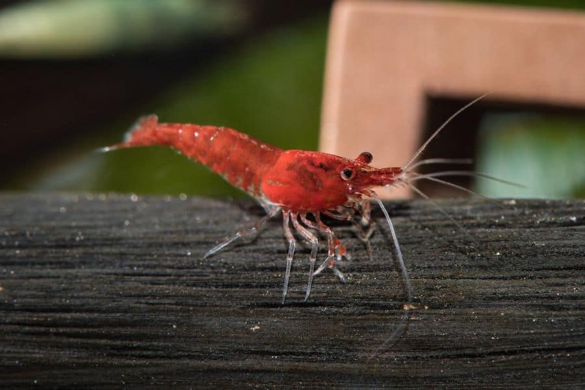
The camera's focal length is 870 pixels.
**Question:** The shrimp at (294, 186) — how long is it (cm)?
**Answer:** 2.7

